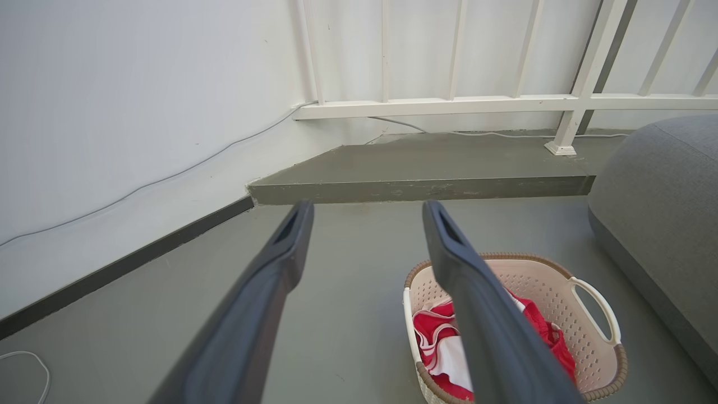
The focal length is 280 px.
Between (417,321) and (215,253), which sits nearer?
(417,321)

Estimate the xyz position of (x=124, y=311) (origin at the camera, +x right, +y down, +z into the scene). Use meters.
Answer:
(-0.524, 0.269, 0.591)

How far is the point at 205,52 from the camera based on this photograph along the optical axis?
0.61 metres

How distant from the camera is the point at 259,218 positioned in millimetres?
818

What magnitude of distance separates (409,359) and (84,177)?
2.450ft

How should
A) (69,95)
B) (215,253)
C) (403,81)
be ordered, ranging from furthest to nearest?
(403,81) → (215,253) → (69,95)

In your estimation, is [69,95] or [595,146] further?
[595,146]

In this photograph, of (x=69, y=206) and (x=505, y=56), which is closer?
(x=69, y=206)

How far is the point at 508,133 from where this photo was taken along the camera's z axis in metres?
1.03

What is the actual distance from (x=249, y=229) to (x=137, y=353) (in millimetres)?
365

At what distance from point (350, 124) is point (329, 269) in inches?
21.81

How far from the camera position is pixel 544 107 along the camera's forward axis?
80.4cm

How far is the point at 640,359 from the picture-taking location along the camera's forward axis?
17.49 inches

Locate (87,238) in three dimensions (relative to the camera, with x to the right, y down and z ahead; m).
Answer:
(-0.614, 0.104, 0.594)

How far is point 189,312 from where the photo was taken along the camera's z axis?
584 mm

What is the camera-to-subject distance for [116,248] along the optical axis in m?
0.65

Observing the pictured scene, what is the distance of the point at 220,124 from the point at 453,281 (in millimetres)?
753

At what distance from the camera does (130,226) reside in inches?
25.63

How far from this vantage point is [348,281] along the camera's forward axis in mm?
627

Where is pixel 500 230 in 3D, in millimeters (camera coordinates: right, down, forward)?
(378, 102, 720)

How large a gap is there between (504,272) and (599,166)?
615 mm

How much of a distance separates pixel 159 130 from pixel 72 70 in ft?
0.58

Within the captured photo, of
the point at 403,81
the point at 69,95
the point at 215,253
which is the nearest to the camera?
the point at 69,95
